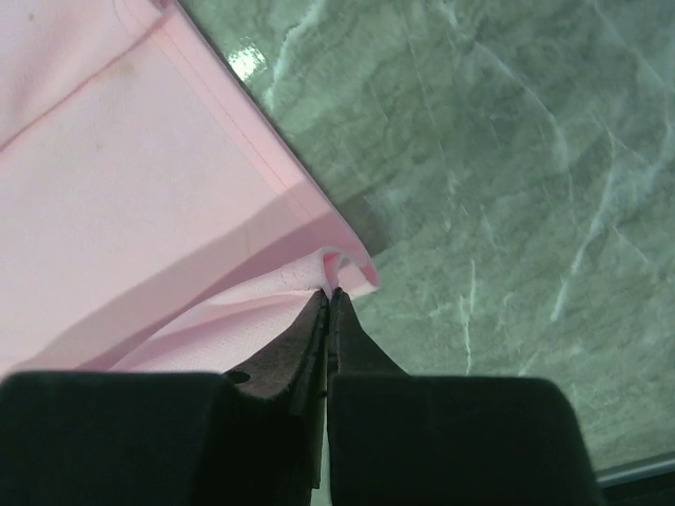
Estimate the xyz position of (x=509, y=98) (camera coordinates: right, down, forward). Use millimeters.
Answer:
(64, -60, 161)

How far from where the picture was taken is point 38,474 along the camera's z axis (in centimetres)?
2.9

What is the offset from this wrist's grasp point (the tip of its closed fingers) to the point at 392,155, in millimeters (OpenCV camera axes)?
(25, -59, 27)

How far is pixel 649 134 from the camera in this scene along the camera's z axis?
164 millimetres

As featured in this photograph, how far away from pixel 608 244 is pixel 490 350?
0.264 ft

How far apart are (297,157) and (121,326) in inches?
5.44

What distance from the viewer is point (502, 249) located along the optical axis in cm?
19.5

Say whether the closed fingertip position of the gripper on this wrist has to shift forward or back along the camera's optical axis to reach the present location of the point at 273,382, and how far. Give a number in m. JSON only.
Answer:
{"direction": "back", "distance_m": 0.078}

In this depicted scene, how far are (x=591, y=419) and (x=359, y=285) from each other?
0.170 metres

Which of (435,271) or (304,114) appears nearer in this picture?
(304,114)

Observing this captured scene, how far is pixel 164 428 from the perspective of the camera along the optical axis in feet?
0.102

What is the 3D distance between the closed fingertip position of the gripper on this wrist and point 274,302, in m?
0.068

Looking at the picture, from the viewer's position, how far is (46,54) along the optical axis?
15.1 cm

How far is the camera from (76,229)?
19.2cm

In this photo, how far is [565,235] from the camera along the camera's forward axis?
0.189 metres

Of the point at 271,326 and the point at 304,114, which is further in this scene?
the point at 271,326

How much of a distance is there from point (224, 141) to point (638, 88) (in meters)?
0.164

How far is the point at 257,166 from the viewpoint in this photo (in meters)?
0.177

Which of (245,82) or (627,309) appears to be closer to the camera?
(245,82)

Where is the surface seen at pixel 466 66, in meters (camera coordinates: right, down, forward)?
(0.046, -0.070, 0.157)

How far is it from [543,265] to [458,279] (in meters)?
0.040

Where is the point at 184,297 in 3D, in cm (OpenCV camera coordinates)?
(-8.3, 2.4, 21.4)

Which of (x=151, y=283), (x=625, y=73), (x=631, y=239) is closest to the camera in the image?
(x=625, y=73)

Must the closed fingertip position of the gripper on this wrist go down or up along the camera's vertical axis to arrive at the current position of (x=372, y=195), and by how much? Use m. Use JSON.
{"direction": "up", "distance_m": 0.043}

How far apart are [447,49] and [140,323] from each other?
7.92 inches

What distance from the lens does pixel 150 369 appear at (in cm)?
24.4

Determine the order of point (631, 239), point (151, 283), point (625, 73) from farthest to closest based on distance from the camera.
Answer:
1. point (151, 283)
2. point (631, 239)
3. point (625, 73)
